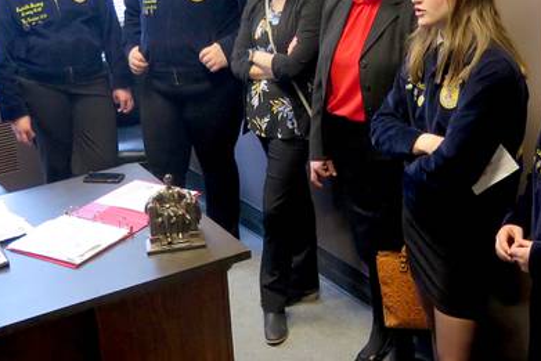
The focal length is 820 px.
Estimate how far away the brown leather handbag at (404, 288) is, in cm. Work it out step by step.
Edges: (397, 250), (407, 330)
Actual size ≈ 25.1 cm
Size in the image = √((407 − 397)² + (330 − 250)²) = 81 px
Depth = focal length × actual size / size in the image = 820 × 25.1 / 81 = 254.1 cm
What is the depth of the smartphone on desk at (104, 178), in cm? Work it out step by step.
Edges: (83, 176), (125, 178)
Actual size ≈ 13.0 cm
Size in the image = √((125 − 83)² + (178 − 176)²) = 42 px
Depth = focal length × actual size / size in the image = 820 × 13.0 / 42 = 253.8 cm
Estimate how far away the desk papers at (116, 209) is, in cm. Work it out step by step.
Edges: (68, 213), (163, 186)
Actual size ≈ 27.8 cm
Size in the image = √((163 − 68)² + (213 − 186)²) = 99 px
Depth = focal length × actual size / size in the image = 820 × 27.8 / 99 = 230.3 cm
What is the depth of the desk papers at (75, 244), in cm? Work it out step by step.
Edges: (6, 248), (130, 232)
Actual size ≈ 32.0 cm
Size in the image = √((130 − 6)² + (248 − 232)²) = 125 px
Depth = focal length × actual size / size in the image = 820 × 32.0 / 125 = 209.9 cm
